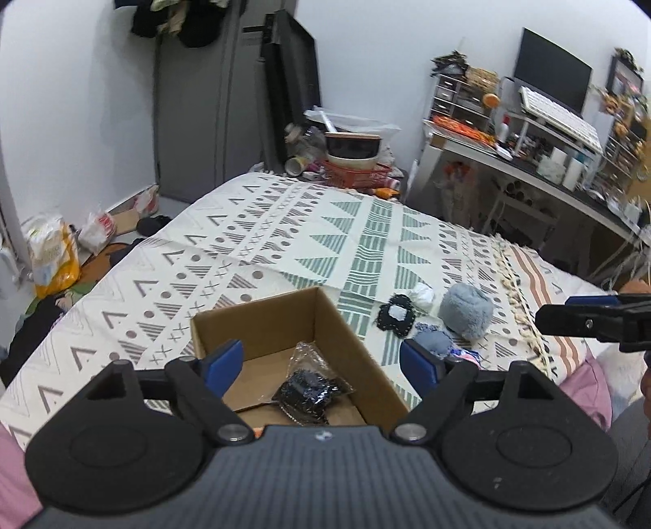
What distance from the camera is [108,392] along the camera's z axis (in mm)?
68

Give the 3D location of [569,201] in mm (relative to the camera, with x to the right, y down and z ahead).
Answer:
(702, -200, 630)

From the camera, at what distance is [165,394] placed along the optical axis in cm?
7.8

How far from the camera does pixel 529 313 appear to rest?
1.650 ft

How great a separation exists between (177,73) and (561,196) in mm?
1698

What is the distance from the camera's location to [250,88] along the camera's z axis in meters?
1.146

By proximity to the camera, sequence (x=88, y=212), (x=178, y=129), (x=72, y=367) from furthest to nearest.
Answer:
(x=178, y=129) > (x=88, y=212) > (x=72, y=367)

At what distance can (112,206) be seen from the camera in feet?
4.152

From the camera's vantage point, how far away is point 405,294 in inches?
19.51

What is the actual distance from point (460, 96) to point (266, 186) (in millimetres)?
723

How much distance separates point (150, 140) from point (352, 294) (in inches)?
61.64

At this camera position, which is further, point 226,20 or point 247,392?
point 226,20

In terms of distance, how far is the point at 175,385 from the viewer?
0.251 ft

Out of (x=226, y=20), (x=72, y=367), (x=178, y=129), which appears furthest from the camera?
(x=178, y=129)

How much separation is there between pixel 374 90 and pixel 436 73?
0.268m

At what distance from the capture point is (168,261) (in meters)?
0.489

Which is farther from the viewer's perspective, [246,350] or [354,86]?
[354,86]

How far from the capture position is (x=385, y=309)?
0.442 m

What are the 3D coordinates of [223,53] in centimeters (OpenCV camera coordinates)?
(-45.3, -99.3, 106.4)

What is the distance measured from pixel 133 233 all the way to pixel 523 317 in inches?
60.85

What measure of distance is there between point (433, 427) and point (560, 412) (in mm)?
36

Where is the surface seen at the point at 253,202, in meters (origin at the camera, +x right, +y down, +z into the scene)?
(-0.162, -0.161, 0.685)

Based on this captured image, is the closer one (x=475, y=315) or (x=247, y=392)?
(x=247, y=392)
